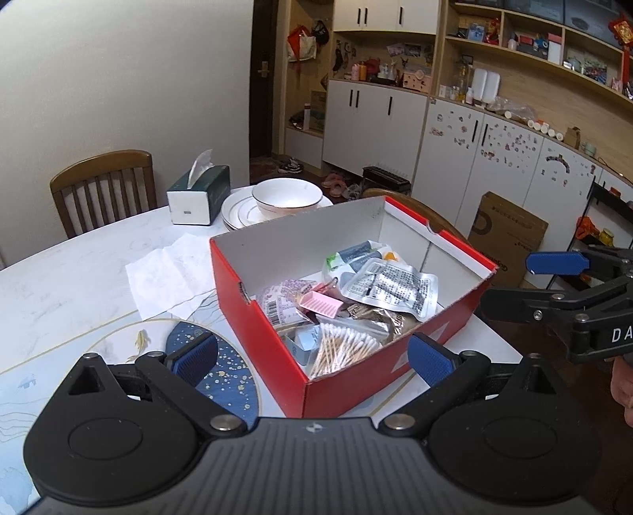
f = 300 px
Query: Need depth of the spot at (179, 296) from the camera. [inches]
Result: 15.2 inches, roughly.
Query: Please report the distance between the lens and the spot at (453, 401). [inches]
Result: The camera is 2.6 inches from the spot at (453, 401).
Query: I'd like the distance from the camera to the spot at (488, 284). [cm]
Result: Somewhere near 31.1 centimetres.
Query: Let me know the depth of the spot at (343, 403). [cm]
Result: Roughly 25.0 centimetres.
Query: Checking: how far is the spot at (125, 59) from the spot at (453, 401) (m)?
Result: Looks like 1.286 metres.
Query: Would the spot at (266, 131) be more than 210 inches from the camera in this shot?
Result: no
